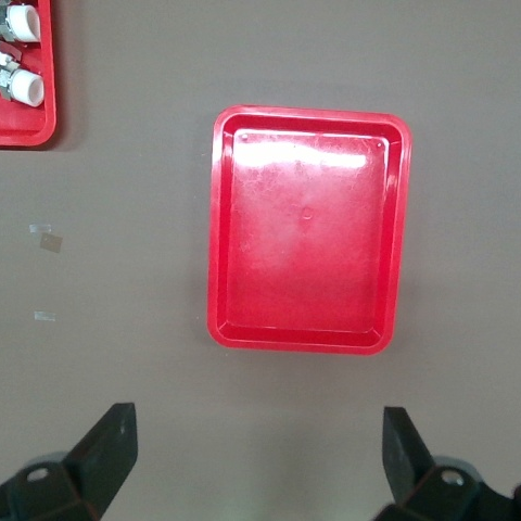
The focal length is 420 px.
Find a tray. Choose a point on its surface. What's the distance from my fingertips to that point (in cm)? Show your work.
Where the fingertips would meet: pixel (263, 415), depth ~ 16.4 cm
Tray: pixel (310, 232), depth ~ 60.4 cm
Forward = object depth - fingertip depth = 60.4 - 16.4 = 44.0 cm
Right of the fingertips ~ 3.9 cm
Down from the fingertips ~ -10.2 cm
Distance = sqrt(forward**2 + right**2 + down**2) = sqrt(44.0**2 + 3.9**2 + (-10.2)**2) = 45.3 cm
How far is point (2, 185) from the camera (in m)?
0.60
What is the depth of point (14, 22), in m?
0.52
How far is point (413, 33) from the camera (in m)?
0.56
